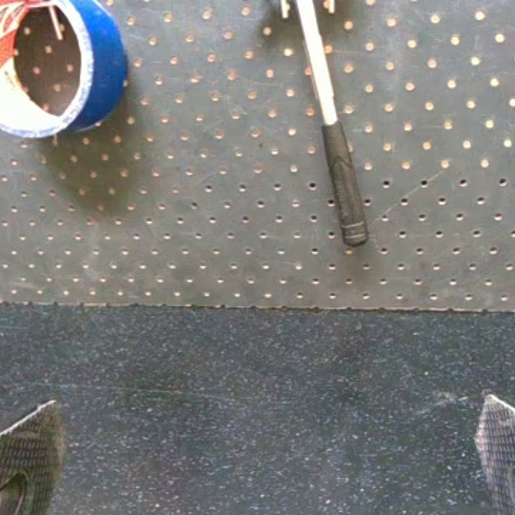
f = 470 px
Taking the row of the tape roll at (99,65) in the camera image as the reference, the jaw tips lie below it.
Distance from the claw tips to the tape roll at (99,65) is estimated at 25.7 cm.
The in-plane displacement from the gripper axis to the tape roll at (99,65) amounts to 10.8 cm to the left and 4.5 cm up.
